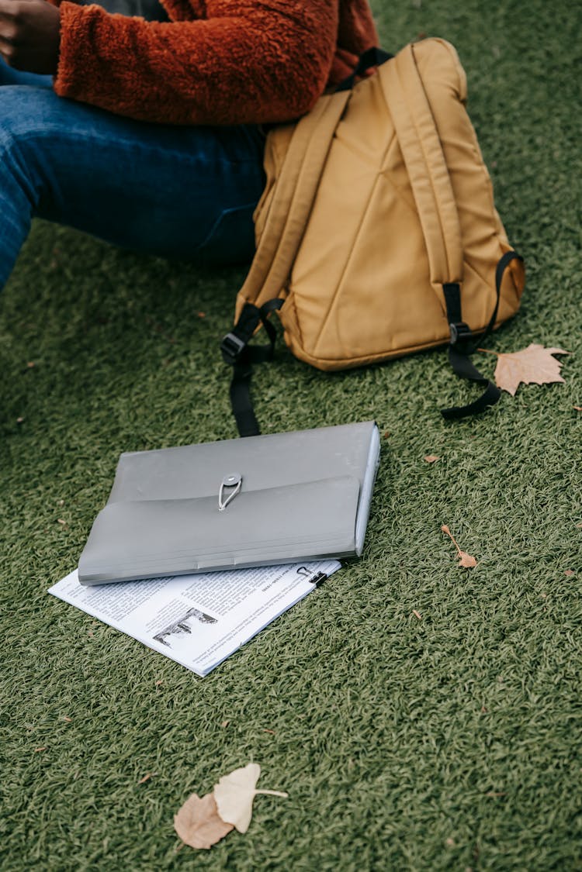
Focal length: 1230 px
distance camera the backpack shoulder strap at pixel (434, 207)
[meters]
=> About 1.47 m
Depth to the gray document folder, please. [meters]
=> About 1.36 m
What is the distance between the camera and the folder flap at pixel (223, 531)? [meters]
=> About 1.33 m
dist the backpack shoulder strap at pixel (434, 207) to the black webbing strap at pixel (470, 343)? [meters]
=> About 0.18 m
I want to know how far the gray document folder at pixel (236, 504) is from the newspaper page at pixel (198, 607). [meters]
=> About 0.12 m
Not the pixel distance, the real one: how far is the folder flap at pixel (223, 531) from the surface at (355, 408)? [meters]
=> About 0.27 m
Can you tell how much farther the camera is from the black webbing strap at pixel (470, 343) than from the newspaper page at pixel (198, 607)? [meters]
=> About 0.22 m
